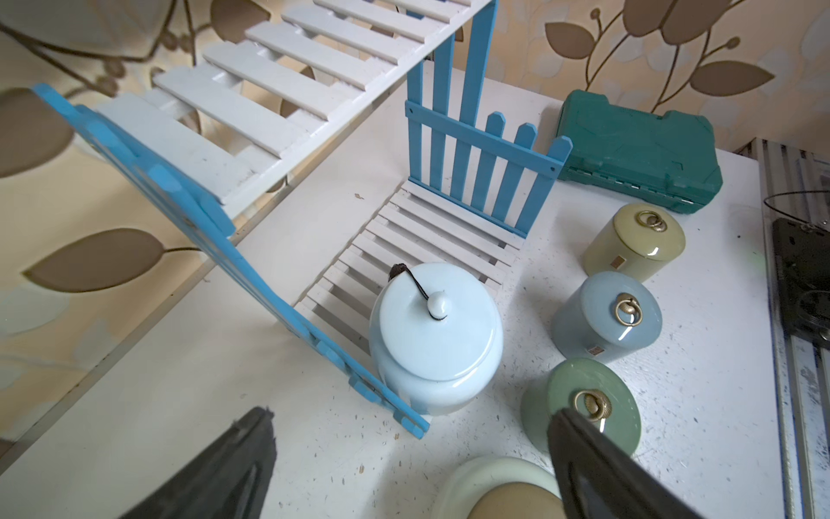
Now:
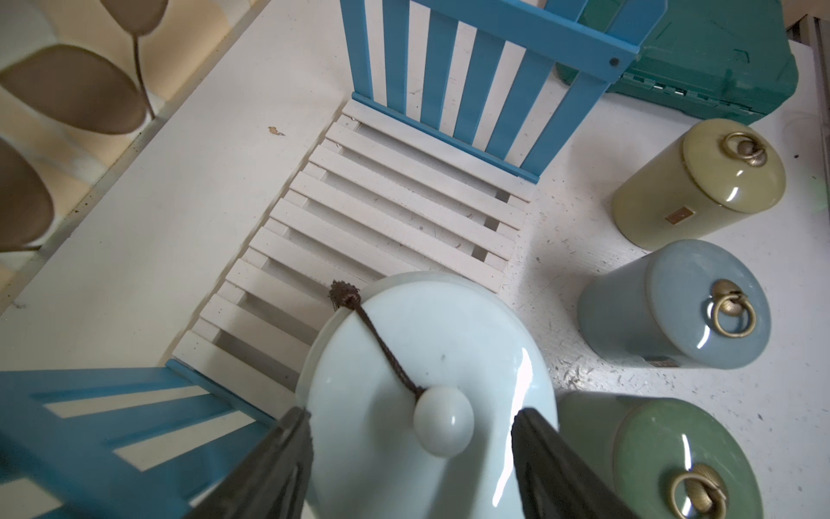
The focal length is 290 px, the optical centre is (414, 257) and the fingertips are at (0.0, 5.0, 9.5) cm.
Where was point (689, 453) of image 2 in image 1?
[590, 383]
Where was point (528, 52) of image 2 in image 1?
[509, 162]
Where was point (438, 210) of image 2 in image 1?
[457, 250]
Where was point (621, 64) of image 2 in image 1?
[556, 170]
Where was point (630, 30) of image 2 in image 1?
[558, 154]
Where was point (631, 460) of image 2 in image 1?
[555, 384]
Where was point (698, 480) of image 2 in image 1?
[592, 395]
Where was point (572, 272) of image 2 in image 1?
[549, 299]
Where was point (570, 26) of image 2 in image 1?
[527, 151]
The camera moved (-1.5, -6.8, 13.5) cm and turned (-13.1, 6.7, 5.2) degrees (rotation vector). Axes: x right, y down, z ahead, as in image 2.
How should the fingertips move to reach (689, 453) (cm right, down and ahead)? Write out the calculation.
Match in image 1: (590, 383)
Lens distortion: small
Corrected for the turn = (590, 383) rotated by (13.1, -6.7, -5.2) degrees = (544, 292)
Parallax in y = 292 - 453 = -161 px
Pixels from centre = 292 - 257 = 35 px
Depth = (focal length × move down - pixels from centre × move ahead) / parallax = (290 × (-6.8) - 35 × 13.5) / (-161) = (-1972 - 472.5) / (-161) = -2444.5 / (-161) = 15.2 cm
Right of the camera ≈ 14.5 cm
Down from the camera ≈ 9.6 cm
Offset = (right, down, depth) - fingertips = (14.5, 9.6, 15.2) - (0.0, 5.0, 9.5) = (14.5, 4.6, 5.7) cm
If I closed now, would that point be between the fingertips? no
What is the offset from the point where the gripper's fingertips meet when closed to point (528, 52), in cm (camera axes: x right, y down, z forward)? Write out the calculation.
Match in image 1: (509, 162)
Lens distortion: small
Corrected for the turn = (509, 162) rotated by (13.1, -6.7, -5.2) degrees = (468, 78)
Parallax in x = 468 - 528 = -60 px
Pixels from centre = 468 - 414 = 54 px
Depth = (focal length × move right - pixels from centre × move ahead) / parallax = (290 × (-1.5) - 54 × 13.5) / (-60) = (-435 - 729) / (-60) = -1164 / (-60) = 19.4 cm
Right of the camera ≈ 7.7 cm
Down from the camera ≈ -13.0 cm
Offset = (right, down, depth) - fingertips = (7.7, -13.0, 19.4) - (0.0, 5.0, 9.5) = (7.7, -18.0, 9.9) cm
If I closed now, would that point be between the fingertips? no
